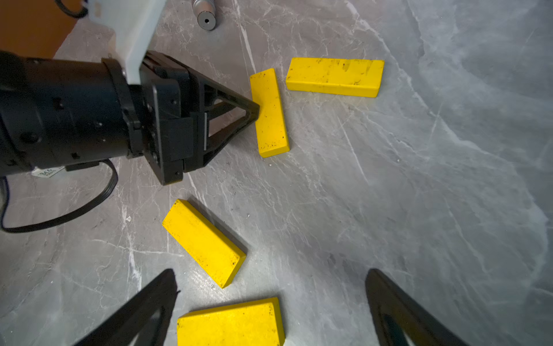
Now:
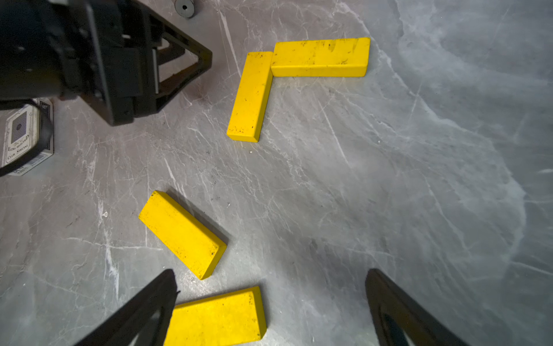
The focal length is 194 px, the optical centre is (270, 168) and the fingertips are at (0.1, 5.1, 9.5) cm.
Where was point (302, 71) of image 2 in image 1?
[316, 88]
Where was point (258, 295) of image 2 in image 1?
[277, 306]
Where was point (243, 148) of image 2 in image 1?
[262, 161]
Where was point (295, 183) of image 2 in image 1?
[313, 198]
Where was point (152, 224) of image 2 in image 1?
[175, 231]
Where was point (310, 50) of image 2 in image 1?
[324, 68]
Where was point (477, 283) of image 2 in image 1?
[497, 307]
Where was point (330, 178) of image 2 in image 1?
[348, 195]
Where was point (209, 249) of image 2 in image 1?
[230, 259]
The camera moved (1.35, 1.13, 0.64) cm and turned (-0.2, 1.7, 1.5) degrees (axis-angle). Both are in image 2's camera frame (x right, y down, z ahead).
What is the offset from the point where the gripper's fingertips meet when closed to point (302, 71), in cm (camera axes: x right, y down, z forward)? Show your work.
In image 1: (316, 88)
Lens distortion: small, but non-square pixels can throw off triangulation
Depth by eye ≈ 19.2 cm
Right of the camera ≈ 3.2 cm
Down from the camera ≈ -9.0 cm
From the fingertips = (right, down, depth) - fingertips = (3.2, -9.0, 19.2) - (0.1, 5.1, 9.5) = (3.1, -14.1, 9.7) cm
If I closed now, would that point be between the fingertips? no
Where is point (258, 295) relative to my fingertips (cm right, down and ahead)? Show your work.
In image 1: (277, 306)
Lens distortion: small
Corrected for the turn = (277, 306) rotated by (0.2, -1.7, -1.5) degrees = (275, 305)
Disparity in x = 275 - 258 = 17 px
Pixels from centre = 275 - 270 = 5 px
Depth = (focal length × move right - pixels from centre × move ahead) / disparity = (194 × 1.35 - 5 × 0.64) / 17 = (261.9 - 3.2) / 17 = 258.7 / 17 = 15.2 cm
Right of the camera ≈ -1.0 cm
Down from the camera ≈ 9.3 cm
From the fingertips = (right, down, depth) - fingertips = (-1.0, 9.3, 15.2) - (0.1, 5.1, 9.5) = (-1.1, 4.2, 5.7) cm
If I closed now, would that point be between the fingertips? no
